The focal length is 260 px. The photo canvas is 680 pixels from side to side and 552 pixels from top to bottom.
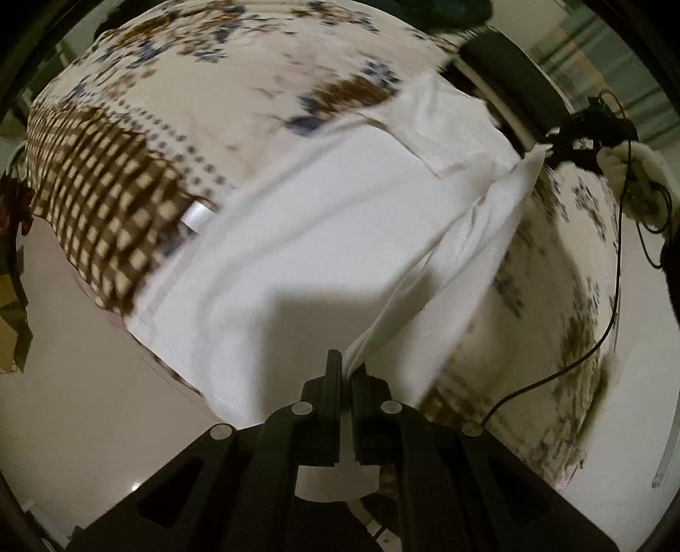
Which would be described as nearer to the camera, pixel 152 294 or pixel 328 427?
pixel 328 427

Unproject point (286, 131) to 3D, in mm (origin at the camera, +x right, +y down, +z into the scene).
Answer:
(-57, -168, 235)

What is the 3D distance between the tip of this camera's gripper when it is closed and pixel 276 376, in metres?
0.105

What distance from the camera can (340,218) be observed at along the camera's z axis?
241mm

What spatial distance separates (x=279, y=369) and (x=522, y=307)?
0.347 meters

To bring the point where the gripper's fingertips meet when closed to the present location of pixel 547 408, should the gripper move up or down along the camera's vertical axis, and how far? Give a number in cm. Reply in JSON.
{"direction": "down", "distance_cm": 17.4}

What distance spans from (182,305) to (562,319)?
1.900ft

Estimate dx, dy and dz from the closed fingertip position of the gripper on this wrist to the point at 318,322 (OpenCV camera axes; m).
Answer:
(-0.018, -0.007, 0.093)

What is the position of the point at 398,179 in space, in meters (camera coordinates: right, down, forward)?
(0.064, -0.121, 0.263)

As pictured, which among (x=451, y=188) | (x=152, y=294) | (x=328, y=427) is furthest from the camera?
(x=451, y=188)

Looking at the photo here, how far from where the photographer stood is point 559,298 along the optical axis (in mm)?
360

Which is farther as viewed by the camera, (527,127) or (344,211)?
(527,127)

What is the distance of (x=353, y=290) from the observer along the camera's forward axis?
234 mm

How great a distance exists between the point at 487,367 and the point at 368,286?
0.197 metres

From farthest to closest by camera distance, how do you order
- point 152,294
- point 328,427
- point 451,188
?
point 451,188
point 152,294
point 328,427

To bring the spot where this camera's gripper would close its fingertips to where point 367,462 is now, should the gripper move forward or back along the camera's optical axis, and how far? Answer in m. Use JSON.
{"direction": "back", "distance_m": 0.067}

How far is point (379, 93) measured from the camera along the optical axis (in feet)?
0.906

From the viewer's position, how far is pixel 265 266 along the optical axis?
0.220 meters

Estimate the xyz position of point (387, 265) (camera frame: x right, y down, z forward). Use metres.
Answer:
(0.046, -0.023, 0.245)

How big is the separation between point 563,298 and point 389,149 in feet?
1.390

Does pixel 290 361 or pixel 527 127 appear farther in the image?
pixel 527 127

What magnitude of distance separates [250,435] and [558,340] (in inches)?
20.08

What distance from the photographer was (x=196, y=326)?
8.06 inches

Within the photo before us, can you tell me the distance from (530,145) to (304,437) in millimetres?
604

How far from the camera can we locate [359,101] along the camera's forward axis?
0.266 m

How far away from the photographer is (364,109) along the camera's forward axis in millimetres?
265

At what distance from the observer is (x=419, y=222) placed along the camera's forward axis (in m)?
0.262
